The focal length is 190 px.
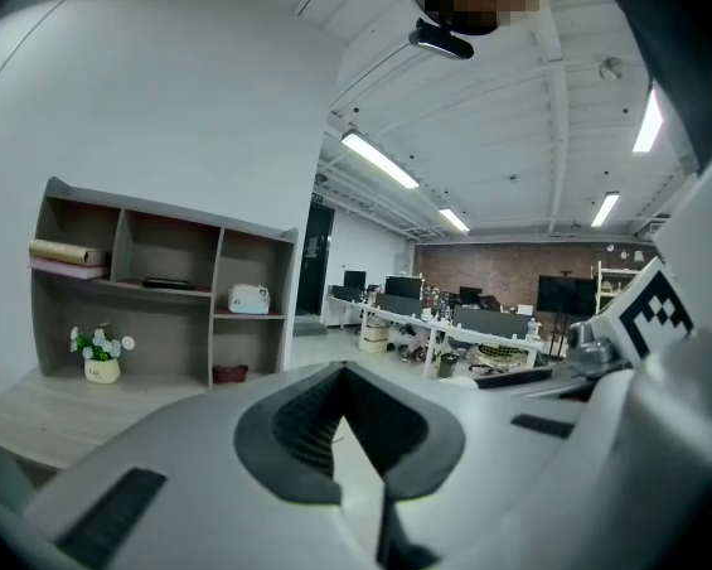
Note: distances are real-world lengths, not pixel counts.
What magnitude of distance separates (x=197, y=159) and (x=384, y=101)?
174.7cm

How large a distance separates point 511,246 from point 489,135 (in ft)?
10.369

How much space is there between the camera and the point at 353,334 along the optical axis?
3.707 m

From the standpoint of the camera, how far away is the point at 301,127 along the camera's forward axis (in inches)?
27.35

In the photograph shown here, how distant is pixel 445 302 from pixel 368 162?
214.7 cm

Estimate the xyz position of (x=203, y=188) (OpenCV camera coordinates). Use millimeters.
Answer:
(-517, -328, 485)

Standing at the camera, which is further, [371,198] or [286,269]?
[371,198]

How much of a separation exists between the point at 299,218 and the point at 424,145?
2050 mm

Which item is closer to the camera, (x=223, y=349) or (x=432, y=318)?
(x=223, y=349)

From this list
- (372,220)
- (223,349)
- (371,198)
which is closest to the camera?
(223,349)

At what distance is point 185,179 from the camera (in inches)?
17.24

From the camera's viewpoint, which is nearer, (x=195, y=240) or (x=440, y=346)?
(x=195, y=240)

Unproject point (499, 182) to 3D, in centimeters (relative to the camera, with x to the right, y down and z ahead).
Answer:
(212.2, -145.8, 221.0)

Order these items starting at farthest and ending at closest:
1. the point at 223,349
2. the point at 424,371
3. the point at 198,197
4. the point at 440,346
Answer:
the point at 440,346 > the point at 424,371 > the point at 223,349 > the point at 198,197

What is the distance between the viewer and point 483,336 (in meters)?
1.697

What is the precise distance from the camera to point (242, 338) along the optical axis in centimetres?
64.7

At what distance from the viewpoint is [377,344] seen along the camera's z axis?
295.3 centimetres

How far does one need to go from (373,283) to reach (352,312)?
92.7 cm

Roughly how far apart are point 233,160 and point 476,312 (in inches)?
89.30

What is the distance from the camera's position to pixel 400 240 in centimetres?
508.0

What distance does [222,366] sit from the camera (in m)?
0.594

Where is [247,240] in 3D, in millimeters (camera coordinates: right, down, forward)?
(-396, -163, 617)

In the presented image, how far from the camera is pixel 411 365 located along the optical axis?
2579 mm
